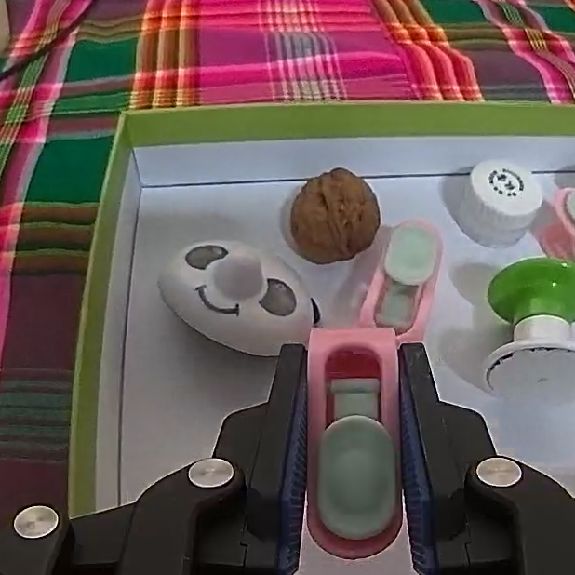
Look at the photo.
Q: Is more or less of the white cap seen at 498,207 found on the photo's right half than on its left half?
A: More.
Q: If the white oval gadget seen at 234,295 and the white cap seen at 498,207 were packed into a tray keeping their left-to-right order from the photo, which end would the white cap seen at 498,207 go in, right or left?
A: Right.
